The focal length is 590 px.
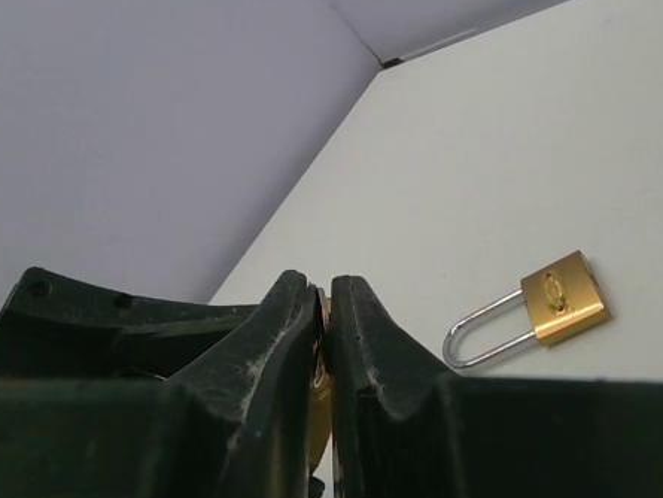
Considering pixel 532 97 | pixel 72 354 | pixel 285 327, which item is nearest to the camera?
pixel 285 327

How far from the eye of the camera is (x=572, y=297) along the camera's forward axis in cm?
36.3

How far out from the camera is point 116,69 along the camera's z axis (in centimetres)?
76.6

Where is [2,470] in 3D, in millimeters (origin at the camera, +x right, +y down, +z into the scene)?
(-17, 11, 31)

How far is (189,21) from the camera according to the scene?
2.691 ft

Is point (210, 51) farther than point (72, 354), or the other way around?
point (210, 51)

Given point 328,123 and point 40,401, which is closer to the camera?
point 40,401

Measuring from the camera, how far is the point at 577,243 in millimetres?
409

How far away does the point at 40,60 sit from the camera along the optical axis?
716 millimetres

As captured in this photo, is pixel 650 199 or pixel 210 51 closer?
pixel 650 199

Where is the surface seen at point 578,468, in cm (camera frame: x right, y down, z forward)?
(1.3, 1.1, 3.1)

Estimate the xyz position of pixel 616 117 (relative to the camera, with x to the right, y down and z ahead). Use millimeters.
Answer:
(232, -107, 467)

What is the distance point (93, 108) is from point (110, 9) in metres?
0.14

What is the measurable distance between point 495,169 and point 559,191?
92 mm

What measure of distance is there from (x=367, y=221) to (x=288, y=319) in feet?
1.78

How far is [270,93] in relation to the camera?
894 mm

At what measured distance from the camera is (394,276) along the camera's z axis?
539 millimetres

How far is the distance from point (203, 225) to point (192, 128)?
0.457 ft

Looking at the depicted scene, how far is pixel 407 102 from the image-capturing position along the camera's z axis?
796 mm

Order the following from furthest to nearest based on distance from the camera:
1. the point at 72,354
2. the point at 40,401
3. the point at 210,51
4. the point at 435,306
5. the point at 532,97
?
the point at 210,51
the point at 532,97
the point at 435,306
the point at 72,354
the point at 40,401

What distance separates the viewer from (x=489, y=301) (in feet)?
1.42

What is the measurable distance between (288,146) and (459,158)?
380mm

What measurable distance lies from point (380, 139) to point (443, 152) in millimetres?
160
